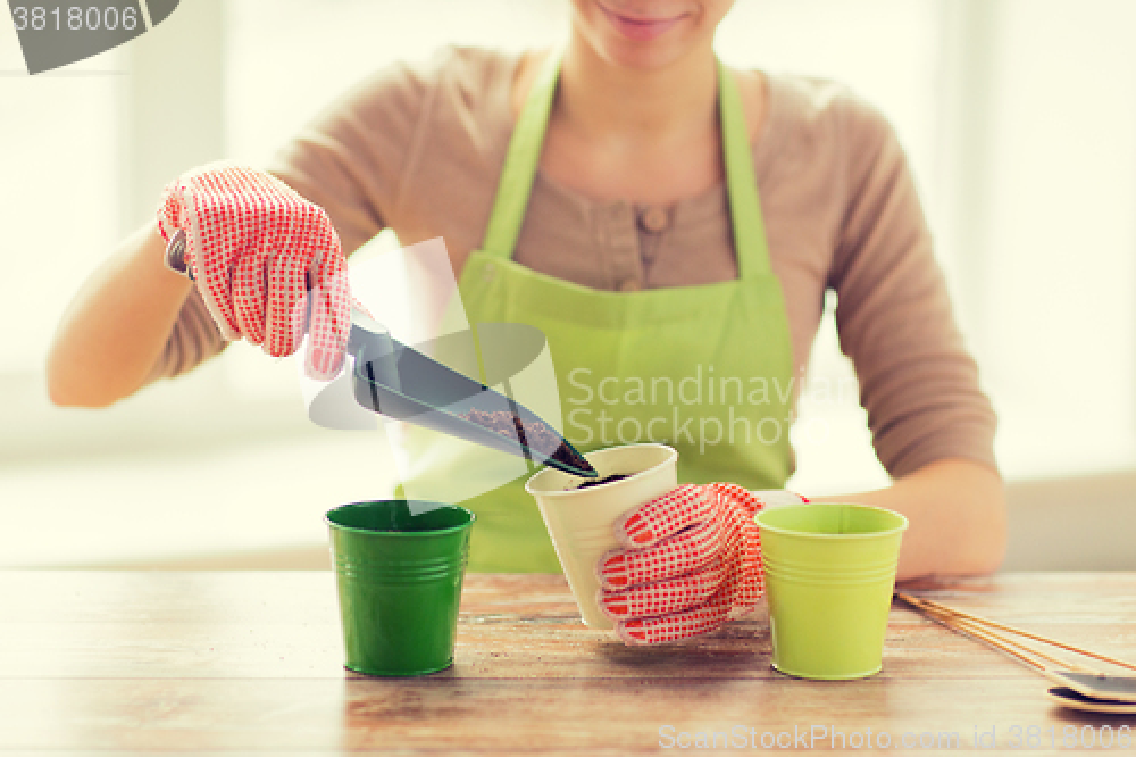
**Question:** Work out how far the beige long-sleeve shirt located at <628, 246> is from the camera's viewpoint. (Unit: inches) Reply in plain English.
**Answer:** The range from the camera to the beige long-sleeve shirt located at <628, 246> is 49 in.

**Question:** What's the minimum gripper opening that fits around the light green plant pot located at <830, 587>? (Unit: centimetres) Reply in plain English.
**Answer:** The width across the light green plant pot located at <830, 587> works out to 10 cm.

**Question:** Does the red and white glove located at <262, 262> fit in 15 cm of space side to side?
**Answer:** yes

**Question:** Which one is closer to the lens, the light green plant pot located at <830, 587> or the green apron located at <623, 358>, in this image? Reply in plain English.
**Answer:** Out of the light green plant pot located at <830, 587> and the green apron located at <623, 358>, closest to the camera is the light green plant pot.

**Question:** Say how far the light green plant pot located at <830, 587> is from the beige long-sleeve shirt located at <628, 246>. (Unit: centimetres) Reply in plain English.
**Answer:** The real-world distance between the light green plant pot located at <830, 587> and the beige long-sleeve shirt located at <628, 246> is approximately 45 cm.

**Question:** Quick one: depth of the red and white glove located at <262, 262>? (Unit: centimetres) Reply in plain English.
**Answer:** In camera coordinates, the red and white glove located at <262, 262> has a depth of 90 cm.

